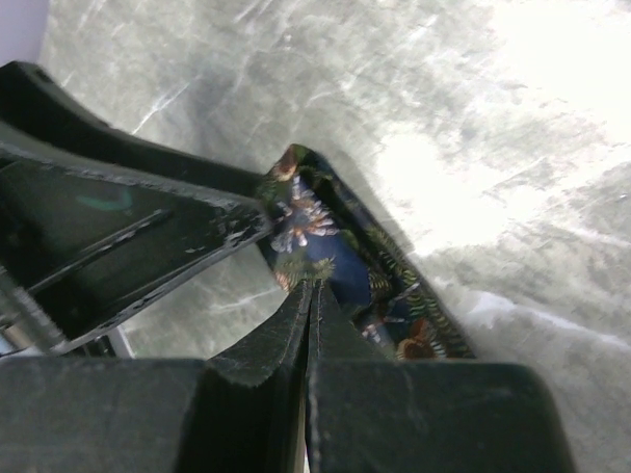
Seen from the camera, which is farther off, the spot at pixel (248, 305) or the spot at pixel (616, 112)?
The spot at pixel (248, 305) is the farther one.
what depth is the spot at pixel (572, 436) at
About 128mm.
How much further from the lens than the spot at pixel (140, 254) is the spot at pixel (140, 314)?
Estimated 165mm.
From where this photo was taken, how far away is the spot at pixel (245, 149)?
212mm, roughly.
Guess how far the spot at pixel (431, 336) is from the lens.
Estimated at 146mm.
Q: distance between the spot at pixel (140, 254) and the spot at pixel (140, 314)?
Just about 187mm.
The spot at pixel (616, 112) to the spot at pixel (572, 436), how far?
My estimate is 101mm.
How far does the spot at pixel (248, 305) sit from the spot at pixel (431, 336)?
Just about 113mm.
